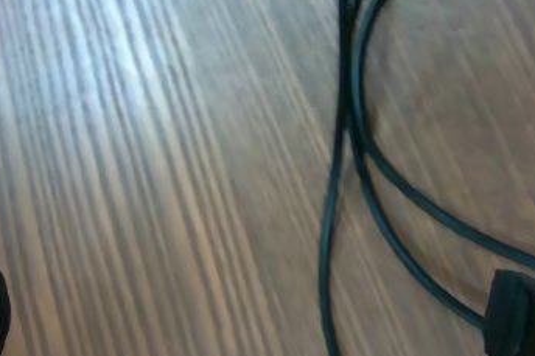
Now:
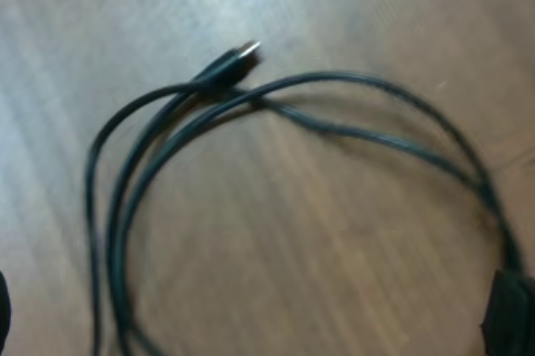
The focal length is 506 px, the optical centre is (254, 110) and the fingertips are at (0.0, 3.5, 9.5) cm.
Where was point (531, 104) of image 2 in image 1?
out of view
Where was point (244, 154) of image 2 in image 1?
out of view
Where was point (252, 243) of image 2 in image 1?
[529, 55]
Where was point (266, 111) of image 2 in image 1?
out of view
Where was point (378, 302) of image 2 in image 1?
out of view
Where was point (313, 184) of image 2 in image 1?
out of view
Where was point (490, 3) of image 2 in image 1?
out of view
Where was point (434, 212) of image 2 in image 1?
out of view
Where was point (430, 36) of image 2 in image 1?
out of view
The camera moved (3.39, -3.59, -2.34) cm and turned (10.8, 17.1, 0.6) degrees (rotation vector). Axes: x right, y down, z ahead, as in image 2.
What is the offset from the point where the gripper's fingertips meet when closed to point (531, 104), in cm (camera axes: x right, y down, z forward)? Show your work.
Same point in image 1: out of view, so can't triangulate
Estimated depth: about 18.8 cm
Right of the camera = (x - centre x) * depth / focal length = (531 - 254) * 18.8 / 506 = 10.3 cm
Down from the camera = (y - centre y) * depth / focal length = (104 - 110) * 18.8 / 506 = -0.2 cm
Offset = (right, down, depth) - fingertips = (10.3, -0.2, 18.8) - (0.0, 3.5, 9.5) = (10.3, -3.7, 9.3) cm
Between the fingers? no
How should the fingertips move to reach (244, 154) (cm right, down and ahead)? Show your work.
Same point in image 1: out of view, so can't triangulate
Estimated depth: about 19.3 cm
Right of the camera = (x - centre x) * depth / focal length = (244 - 254) * 19.3 / 506 = -0.4 cm
Down from the camera = (y - centre y) * depth / focal length = (154 - 110) * 19.3 / 506 = 1.7 cm
Offset = (right, down, depth) - fingertips = (-0.4, 1.7, 19.3) - (0.0, 3.5, 9.5) = (-0.4, -1.8, 9.8) cm
Between the fingers? no
